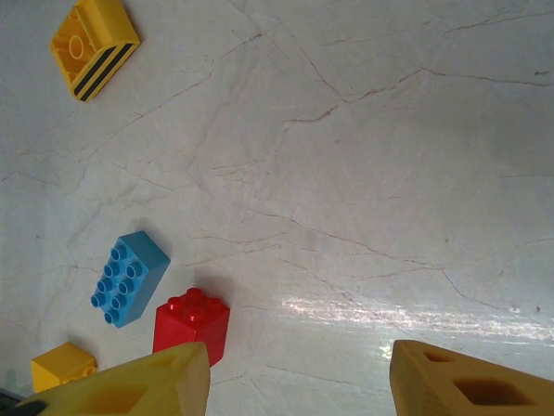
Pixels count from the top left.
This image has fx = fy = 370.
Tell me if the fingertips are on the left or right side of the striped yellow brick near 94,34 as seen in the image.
right
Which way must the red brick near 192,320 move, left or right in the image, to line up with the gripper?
right
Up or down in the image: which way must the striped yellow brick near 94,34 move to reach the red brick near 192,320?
down
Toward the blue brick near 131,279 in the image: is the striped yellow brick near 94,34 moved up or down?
down
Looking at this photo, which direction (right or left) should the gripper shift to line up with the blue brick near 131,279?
left
